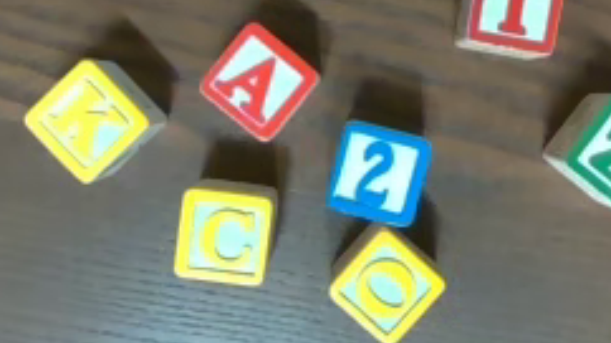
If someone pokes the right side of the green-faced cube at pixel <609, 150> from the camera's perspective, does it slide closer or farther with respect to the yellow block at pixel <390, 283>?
Closer
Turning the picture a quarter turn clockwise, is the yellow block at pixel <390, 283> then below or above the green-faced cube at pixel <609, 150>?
Above
